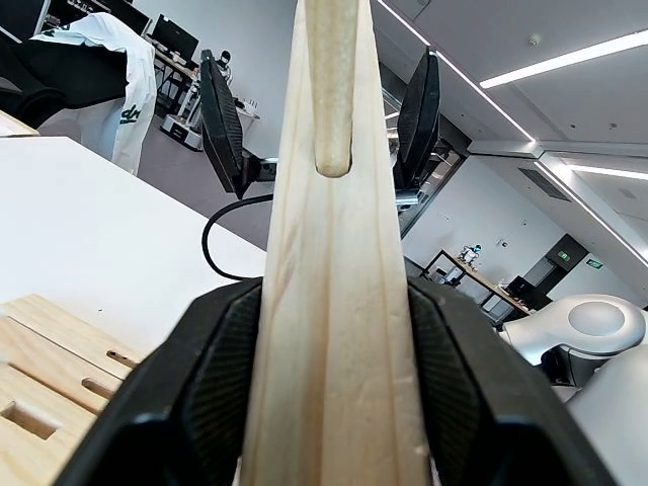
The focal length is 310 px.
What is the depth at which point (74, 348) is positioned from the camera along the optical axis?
273 mm

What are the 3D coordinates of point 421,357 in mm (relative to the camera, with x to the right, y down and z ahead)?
(21, 22, 71)

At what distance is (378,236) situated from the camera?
0.088 meters

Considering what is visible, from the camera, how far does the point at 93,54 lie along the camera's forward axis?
4.295ft

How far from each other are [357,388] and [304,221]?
0.156ft

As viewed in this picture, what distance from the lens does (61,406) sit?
0.753 feet

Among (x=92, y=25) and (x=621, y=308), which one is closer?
(x=621, y=308)

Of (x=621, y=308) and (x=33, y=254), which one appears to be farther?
(x=33, y=254)

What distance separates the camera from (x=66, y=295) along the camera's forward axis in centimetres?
33.6

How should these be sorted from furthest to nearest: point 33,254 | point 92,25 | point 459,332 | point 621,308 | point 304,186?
point 92,25
point 33,254
point 621,308
point 304,186
point 459,332

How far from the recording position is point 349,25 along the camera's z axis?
7.0 cm

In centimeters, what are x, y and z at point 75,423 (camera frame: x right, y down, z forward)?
(-18.9, 11.7, 22.6)

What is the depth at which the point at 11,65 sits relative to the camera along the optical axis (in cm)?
111.4

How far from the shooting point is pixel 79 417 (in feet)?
0.756

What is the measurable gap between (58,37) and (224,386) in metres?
1.979

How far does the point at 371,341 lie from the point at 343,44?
7.1cm

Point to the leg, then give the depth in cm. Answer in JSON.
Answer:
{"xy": [334, 305], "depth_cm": 7.8}

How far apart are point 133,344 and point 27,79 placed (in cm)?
142.8
